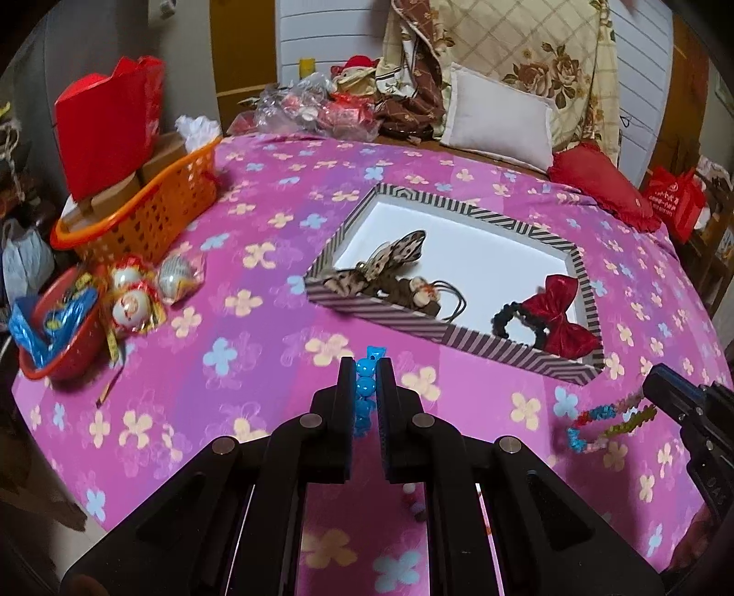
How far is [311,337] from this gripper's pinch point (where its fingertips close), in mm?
151

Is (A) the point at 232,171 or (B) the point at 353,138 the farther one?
(B) the point at 353,138

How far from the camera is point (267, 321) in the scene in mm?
284

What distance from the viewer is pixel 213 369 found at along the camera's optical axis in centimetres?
24.3

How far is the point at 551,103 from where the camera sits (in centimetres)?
70.8

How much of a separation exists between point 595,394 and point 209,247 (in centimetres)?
53.1

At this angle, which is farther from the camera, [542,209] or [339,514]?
[542,209]

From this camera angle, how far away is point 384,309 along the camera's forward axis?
0.853ft

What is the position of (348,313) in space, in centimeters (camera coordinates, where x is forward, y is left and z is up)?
(28.8, 1.5, -1.3)

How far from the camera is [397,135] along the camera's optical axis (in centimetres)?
78.7

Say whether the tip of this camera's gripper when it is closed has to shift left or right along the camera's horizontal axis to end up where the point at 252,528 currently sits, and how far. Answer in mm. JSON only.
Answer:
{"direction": "left", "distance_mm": 22}

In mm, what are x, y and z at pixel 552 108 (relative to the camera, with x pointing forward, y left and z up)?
(720, -731, 742)

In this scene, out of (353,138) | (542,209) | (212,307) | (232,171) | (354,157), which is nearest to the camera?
(212,307)

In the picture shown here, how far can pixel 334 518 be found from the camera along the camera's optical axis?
0.165 meters

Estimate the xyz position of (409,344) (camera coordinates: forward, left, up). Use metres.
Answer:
(0.271, -0.045, -0.042)

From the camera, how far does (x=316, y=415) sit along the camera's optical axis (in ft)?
0.266

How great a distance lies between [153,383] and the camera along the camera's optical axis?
0.736 feet

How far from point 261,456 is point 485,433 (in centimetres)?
20.8

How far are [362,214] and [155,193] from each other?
0.303 m

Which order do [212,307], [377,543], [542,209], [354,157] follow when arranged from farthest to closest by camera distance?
[354,157] > [542,209] > [212,307] > [377,543]

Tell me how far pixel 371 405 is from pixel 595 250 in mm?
549

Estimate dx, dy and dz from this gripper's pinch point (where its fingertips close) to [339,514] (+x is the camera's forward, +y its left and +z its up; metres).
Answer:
(0.037, 0.017, -0.125)

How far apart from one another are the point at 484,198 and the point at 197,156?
48.9 cm

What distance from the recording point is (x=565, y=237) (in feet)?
1.379

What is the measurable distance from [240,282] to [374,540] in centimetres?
30.3

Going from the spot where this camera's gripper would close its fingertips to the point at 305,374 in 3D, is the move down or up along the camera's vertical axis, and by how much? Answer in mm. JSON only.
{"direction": "down", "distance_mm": 32}

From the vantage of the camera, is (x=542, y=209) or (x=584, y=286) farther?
(x=542, y=209)
